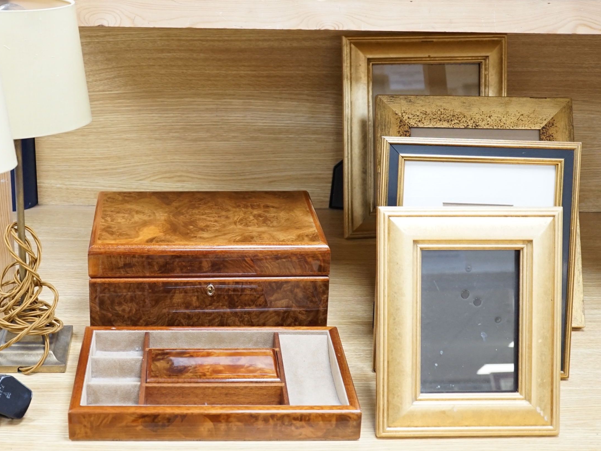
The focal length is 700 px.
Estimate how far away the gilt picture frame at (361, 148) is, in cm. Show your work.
Opposite edges: (370, 36), (370, 237)
Actual size ≈ 34.9 cm
Size in pixels = 237 - 36 = 201 px
Depth = focal length × actual size / size in pixels = 700 × 34.9 / 201 = 121.5 cm
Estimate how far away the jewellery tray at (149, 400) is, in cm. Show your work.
Opposite edges: (73, 385), (355, 387)
Actual size ≈ 34.3 cm
Size in pixels = √((355 - 73)² + (387 - 385)²) = 282 px
Depth = focal length × actual size / size in pixels = 700 × 34.3 / 282 = 85.1 cm
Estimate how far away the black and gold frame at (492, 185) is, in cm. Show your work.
Opposite edges: (563, 140), (563, 378)
Actual size ≈ 31.9 cm
Size in pixels = 378 - 140 = 238 px
Depth = focal length × actual size / size in pixels = 700 × 31.9 / 238 = 93.8 cm
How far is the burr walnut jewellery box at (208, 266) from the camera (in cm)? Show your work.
Opposite edges: (87, 258), (329, 258)
Actual size ≈ 33.4 cm
Size in pixels = 329 - 87 = 242 px
Depth = focal length × actual size / size in pixels = 700 × 33.4 / 242 = 96.6 cm
